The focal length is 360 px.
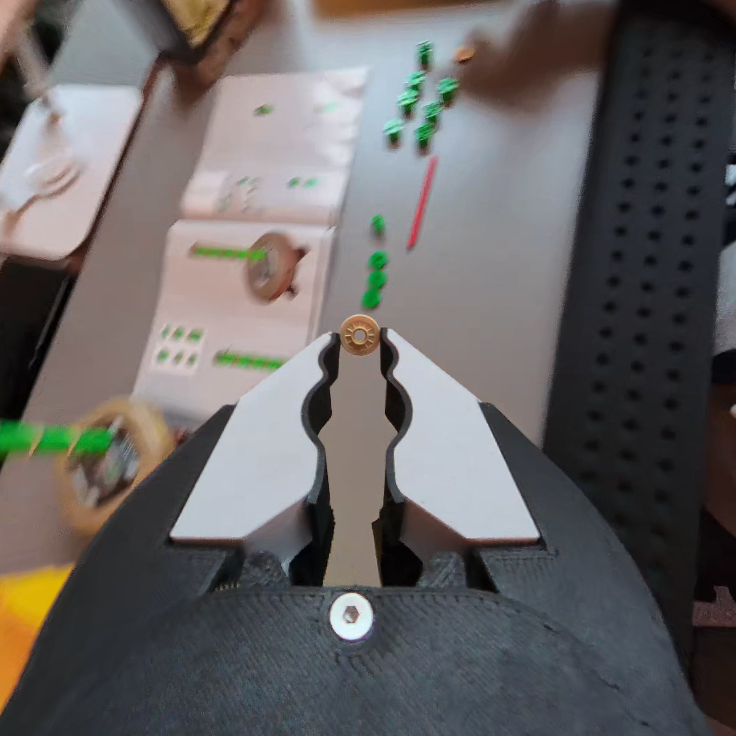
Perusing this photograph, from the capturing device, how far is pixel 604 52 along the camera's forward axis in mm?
346

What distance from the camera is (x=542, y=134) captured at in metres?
0.34

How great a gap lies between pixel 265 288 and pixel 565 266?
27.2 centimetres

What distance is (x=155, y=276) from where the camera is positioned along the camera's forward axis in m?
0.38

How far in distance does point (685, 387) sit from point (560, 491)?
263 mm

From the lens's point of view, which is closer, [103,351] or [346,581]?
[346,581]

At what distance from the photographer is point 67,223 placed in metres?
0.41

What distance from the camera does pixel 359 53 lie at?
39.5cm

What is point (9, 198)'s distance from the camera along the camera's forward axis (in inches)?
16.88

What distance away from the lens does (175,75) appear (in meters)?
0.43

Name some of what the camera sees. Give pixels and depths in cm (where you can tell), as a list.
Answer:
- small tan round plate [359, 335]
- green bamboo stalk [51, 440]: 24.2 cm
- grey table [490, 309]: 31.3 cm
- red axle [420, 203]: 34.3 cm

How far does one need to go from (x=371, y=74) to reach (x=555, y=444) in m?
0.41

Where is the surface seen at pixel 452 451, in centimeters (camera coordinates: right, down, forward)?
(1.9, 1.9, 8.1)

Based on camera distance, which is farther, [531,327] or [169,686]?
[531,327]

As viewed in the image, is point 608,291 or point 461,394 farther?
point 608,291

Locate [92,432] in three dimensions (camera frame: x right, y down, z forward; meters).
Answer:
(-0.215, 0.050, 0.276)

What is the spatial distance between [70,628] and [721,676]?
48.2 centimetres

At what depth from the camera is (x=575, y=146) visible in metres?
0.33
